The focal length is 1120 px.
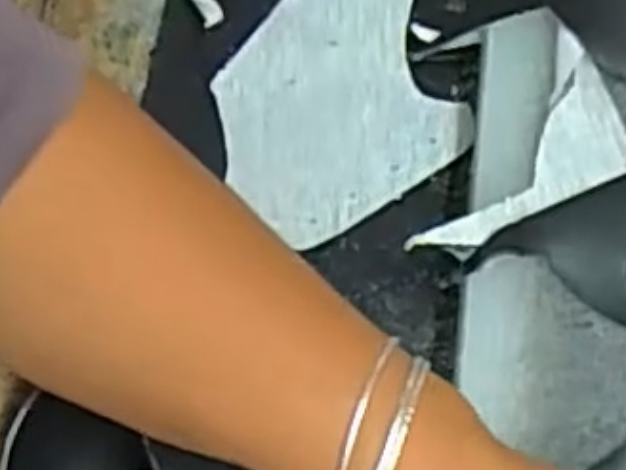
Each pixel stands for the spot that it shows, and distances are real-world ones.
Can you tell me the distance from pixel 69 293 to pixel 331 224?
154mm

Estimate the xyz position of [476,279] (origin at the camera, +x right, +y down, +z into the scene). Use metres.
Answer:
(0.062, 0.017, 0.421)

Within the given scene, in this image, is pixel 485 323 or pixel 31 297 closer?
pixel 31 297

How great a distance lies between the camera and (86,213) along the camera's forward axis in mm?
331

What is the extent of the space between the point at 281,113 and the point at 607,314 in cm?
16.6

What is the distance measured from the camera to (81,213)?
0.330 meters

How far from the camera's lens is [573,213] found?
42.8cm

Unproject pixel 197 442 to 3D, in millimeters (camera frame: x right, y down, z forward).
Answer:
(-37, 66, 356)

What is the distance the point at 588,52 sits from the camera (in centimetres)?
45.2

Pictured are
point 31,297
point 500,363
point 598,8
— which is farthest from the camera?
point 598,8

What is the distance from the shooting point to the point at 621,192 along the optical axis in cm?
43.1

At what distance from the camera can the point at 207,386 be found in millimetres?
343

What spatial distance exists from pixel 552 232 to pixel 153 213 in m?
0.164

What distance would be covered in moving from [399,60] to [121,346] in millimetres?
219

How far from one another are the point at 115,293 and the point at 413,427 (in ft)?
0.325

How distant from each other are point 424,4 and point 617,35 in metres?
0.101

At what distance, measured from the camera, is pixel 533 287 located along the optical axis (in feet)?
1.377

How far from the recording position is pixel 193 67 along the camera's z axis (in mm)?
481

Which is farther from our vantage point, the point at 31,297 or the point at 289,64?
the point at 289,64

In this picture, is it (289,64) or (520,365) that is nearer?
(520,365)

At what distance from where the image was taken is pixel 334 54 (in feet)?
1.648

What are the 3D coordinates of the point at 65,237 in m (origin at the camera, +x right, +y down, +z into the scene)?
(-0.072, 0.001, 0.330)

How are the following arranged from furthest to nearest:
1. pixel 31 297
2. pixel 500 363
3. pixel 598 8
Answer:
pixel 598 8, pixel 500 363, pixel 31 297
